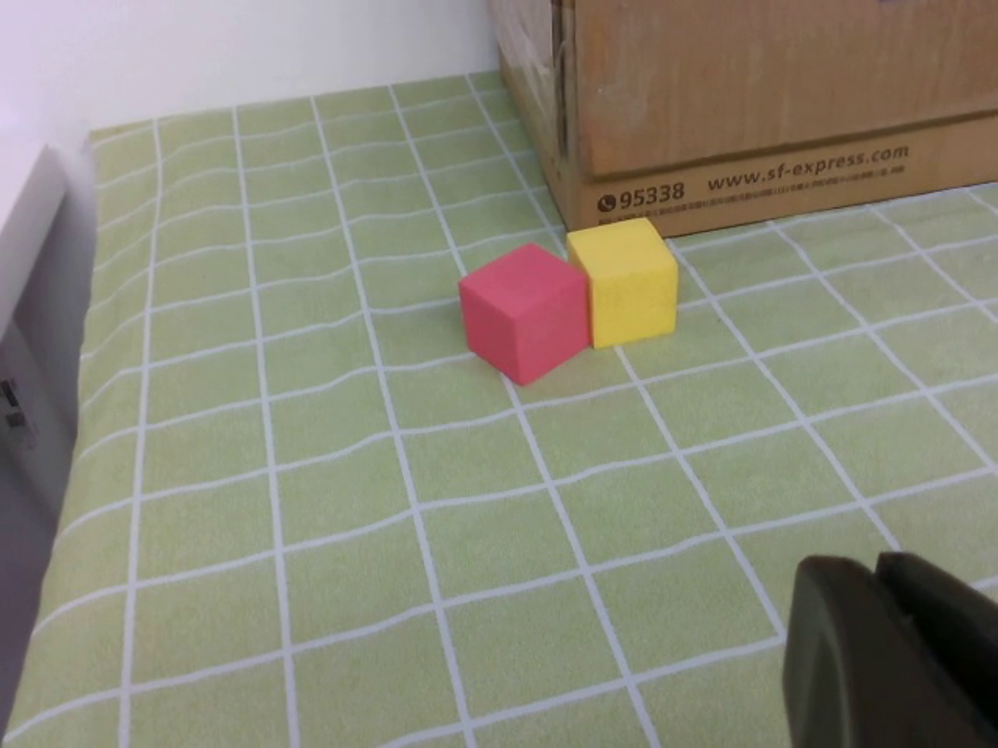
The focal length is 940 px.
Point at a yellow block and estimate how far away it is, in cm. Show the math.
Position in the image: (622, 281)
Edge pixels: (615, 223), (642, 339)
Apparent size = √((642 − 615)² + (339 − 223)²) = 119 px
Real size ≈ 5.2 cm
Distance = focal length × real size / apparent size = 940 × 5.2 / 119 = 41.1 cm
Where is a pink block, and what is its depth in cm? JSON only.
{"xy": [524, 310], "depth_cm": 37.3}
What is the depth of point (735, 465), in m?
0.351
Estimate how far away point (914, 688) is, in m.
0.081
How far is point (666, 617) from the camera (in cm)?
30.3
